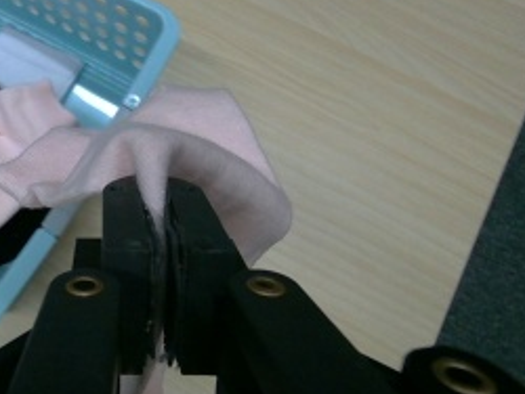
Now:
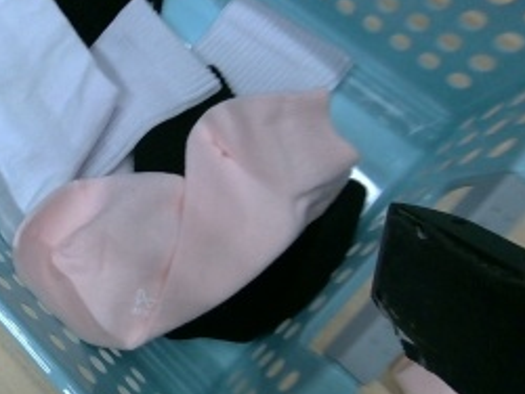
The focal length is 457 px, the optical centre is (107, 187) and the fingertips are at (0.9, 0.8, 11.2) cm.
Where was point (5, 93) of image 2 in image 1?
out of view
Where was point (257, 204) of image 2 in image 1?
[17, 159]
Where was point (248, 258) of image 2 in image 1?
[15, 192]
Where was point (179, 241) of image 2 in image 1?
out of view
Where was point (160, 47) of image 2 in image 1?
out of view
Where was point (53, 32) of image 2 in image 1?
out of view
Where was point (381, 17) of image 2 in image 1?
[85, 31]
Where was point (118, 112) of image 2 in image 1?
out of view
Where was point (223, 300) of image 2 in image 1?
[3, 223]
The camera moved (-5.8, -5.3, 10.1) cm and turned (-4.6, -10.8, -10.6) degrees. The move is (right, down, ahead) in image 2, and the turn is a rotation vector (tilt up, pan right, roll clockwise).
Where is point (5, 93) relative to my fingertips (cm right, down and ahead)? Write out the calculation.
Same point in image 1: out of view, so can't triangulate
Estimated depth ≈ 24.1 cm
Right of the camera = (x - centre x) * depth / focal length = (5 - 107) * 24.1 / 457 = -5.4 cm
Down from the camera = (y - centre y) * depth / focal length = (93 - 187) * 24.1 / 457 = -5.0 cm
From the fingertips = (right, down, depth) - fingertips = (-5.4, -5.0, 24.1) - (0.9, 0.8, 11.2) = (-6.3, -5.8, 12.9) cm
Would the fingertips close on that exact spot? no
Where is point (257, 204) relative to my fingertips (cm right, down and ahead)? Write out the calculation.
Same point in image 1: (17, 159)
Lens distortion: small
Without the rotation = (17, 159) rotated by (4.6, 10.8, 10.6) degrees = (113, 115)
Disparity in x = 113 - 257 = -144 px
Pixels from centre = 113 - 107 = 6 px
Depth = (focal length * move right - pixels from centre * move ahead) / disparity = (457 * (-5.8) - 6 * 10.1) / (-144) = (-2650.6 - 60.6) / (-144) = -2711.2 / (-144) = 18.8 cm
Right of the camera = (x - centre x) * depth / focal length = (257 - 107) * 18.8 / 457 = 6.2 cm
Down from the camera = (y - centre y) * depth / focal length = (204 - 187) * 18.8 / 457 = 0.7 cm
From the fingertips = (right, down, depth) - fingertips = (6.2, 0.7, 18.8) - (0.9, 0.8, 11.2) = (5.3, -0.1, 7.6) cm
Would the fingertips close on that exact spot? no
